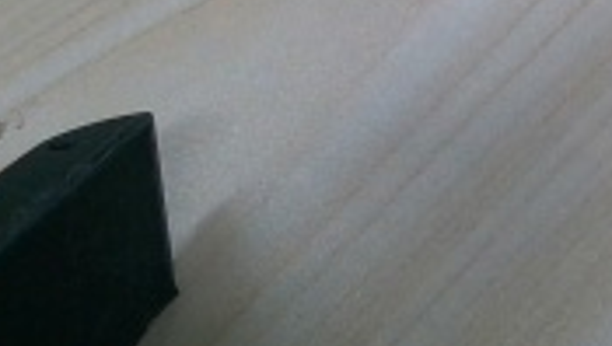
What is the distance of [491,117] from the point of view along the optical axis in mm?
104

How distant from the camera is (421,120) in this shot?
0.349 ft

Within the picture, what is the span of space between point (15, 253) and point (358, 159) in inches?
1.93

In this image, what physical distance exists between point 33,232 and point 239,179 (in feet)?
0.134

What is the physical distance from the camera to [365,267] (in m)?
0.100

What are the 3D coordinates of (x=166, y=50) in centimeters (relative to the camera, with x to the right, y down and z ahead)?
(-2.0, -1.8, 11.8)

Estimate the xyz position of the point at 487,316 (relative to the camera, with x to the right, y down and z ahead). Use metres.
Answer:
(0.023, 0.018, 0.095)

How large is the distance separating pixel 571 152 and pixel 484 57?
0.75 inches

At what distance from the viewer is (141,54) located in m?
0.119

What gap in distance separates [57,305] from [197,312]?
31mm

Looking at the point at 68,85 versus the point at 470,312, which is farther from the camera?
the point at 68,85

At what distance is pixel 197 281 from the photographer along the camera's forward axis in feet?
0.342

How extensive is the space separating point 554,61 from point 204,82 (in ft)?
0.167

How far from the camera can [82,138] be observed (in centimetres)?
8.3

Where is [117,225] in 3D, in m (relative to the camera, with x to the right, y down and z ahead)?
(-0.018, 0.005, 0.081)

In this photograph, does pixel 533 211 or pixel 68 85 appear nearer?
pixel 533 211

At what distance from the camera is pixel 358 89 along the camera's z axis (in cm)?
11.0

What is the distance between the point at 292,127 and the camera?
0.110 metres

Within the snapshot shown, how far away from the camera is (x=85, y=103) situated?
117 mm

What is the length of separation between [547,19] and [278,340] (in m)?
0.059
